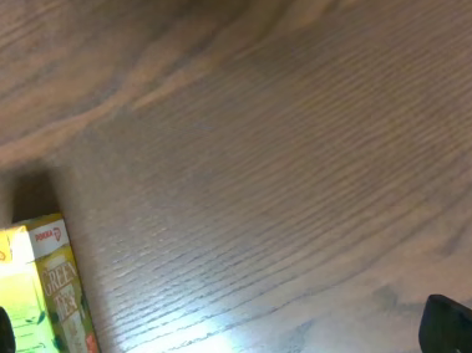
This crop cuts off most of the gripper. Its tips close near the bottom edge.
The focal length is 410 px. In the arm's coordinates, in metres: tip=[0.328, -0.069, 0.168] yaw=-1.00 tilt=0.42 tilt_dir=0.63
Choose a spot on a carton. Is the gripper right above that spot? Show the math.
Carton: pixel (19, 257)
Where the gripper would land: (215, 239)
Error right in the image: about -0.108 m
Error up in the image: about -0.005 m
Image right, in the arm's axes = (cos(yaw), sin(yaw)) = (cos(-1.00), sin(-1.00)) = (0.540, -0.841)
Image up, in the arm's axes = (-sin(yaw), cos(yaw)) = (0.841, 0.540)
Move = error right * image right + error up * image up = -0.108 * (0.540, -0.841) + (-0.005) * (0.841, 0.540) = (-0.063, 0.088) m
New position = tip + move = (0.328, -0.069) + (-0.063, 0.088) = (0.265, 0.019) m
Distance to move = sqrt((-0.063)^2 + 0.088^2) = 0.108 m
Lined up (within 0.02 m)? 0.108 >= 0.02, so no
